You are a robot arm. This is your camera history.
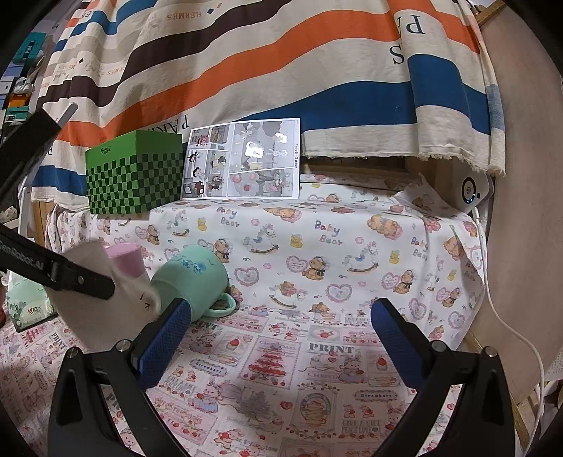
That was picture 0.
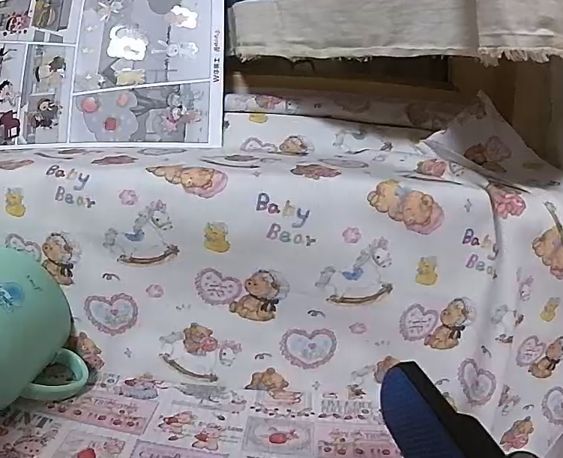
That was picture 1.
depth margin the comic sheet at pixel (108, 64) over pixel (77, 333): 57 mm.
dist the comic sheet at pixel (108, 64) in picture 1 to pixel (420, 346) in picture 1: 324 mm.
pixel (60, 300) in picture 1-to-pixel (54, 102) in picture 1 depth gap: 66 mm.
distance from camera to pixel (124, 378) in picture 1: 299 mm.
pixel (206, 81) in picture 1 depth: 357 mm.
